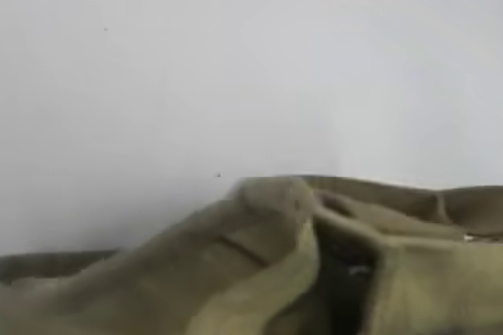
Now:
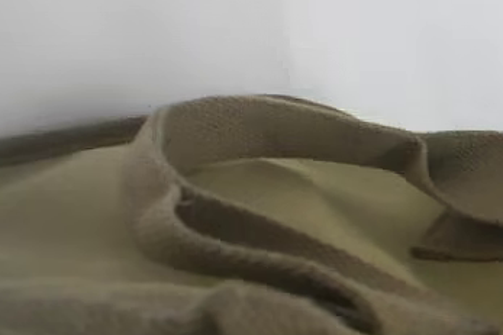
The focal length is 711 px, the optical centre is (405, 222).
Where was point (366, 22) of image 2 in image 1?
[432, 149]
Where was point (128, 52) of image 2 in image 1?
[283, 137]
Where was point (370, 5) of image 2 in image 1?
[435, 138]
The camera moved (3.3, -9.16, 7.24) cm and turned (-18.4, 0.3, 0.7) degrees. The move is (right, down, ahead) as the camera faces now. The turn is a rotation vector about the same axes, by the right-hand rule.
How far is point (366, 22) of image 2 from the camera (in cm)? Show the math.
Match in image 1: (432, 149)
Lens distortion: small
Corrected for the turn = (432, 149) rotated by (18.4, -0.3, -0.7) degrees = (428, -99)
Disparity in y = -99 - 22 = -121 px
Pixels from centre = -99 - 222 = -321 px
Depth = (focal length * move down - pixels from centre * move ahead) / disparity = (711 * (-9.16) - (-321) * 7.24) / (-121) = (-6512.76 - (-2324.04)) / (-121) = -4188.72 / (-121) = 34.6 cm
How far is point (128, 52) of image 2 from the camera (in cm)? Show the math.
Match in image 1: (283, 137)
Lens distortion: small
Corrected for the turn = (283, 137) rotated by (18.4, -0.3, -0.7) degrees = (264, -111)
Disparity in y = -111 - 52 = -163 px
Pixels from centre = -111 - 222 = -333 px
Depth = (focal length * move down - pixels from centre * move ahead) / disparity = (711 * (-9.16) - (-333) * 7.24) / (-163) = (-6512.76 - (-2410.92)) / (-163) = -4101.84 / (-163) = 25.2 cm
